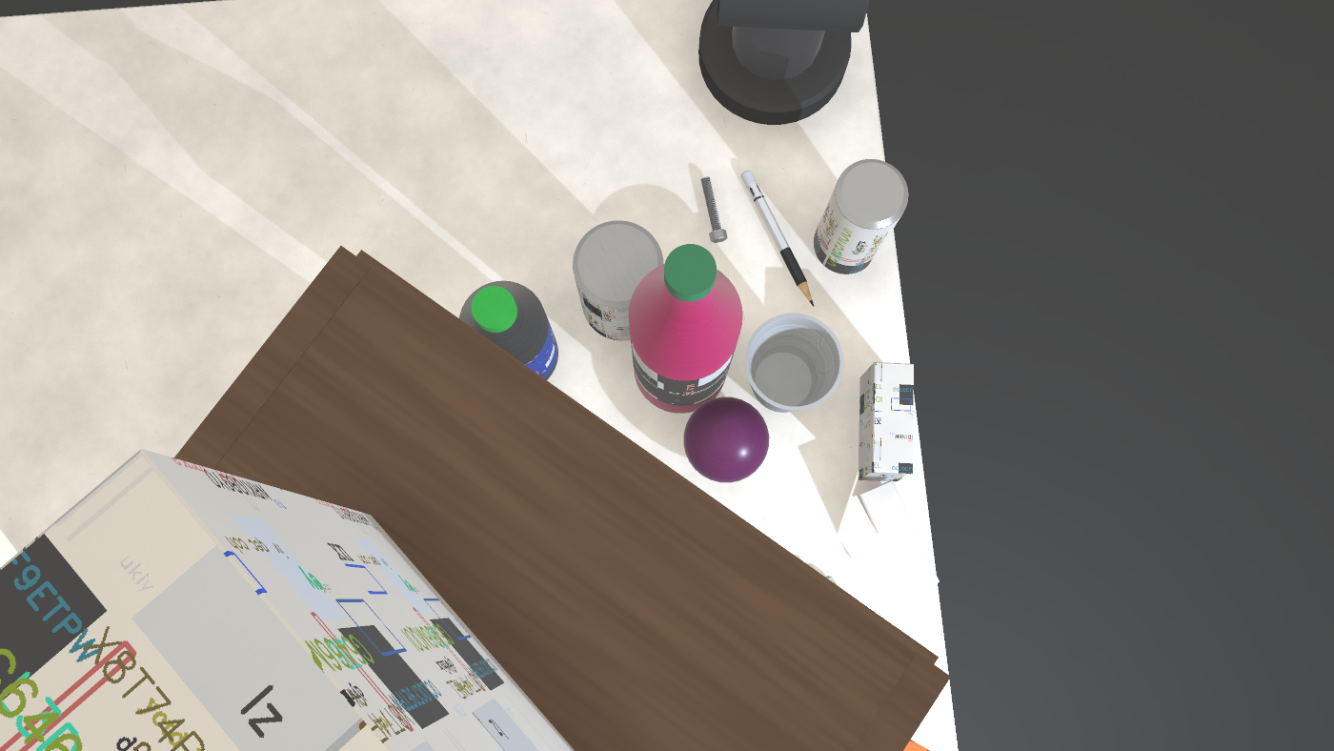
Which sits closer to the camera, the bottle at pixel (683,330) or the bolt at pixel (713,213), in this frame?
bottle
Can you tell how far the surface at (539,744) is from the camera? Give it in inches.
16.3
Estimate depth: the can at pixel (859,215). Give it in inches.
34.5
Quick one: depth of the surface at (49,196)? Give it in inches.
39.9
How far apart, point to point, are the can at pixel (859,215) and the surface at (10,542)? Give it in inches.
27.8
Compute the depth of the ball at pixel (726,439) in camera coordinates. Give it in inches.
36.0
Which one is closer to the lens, the surface at (10,542) or the surface at (774,599), in this image?
surface at (774,599)
Find the distance between the surface at (879,557) and the camera. Give it in inches.
37.9
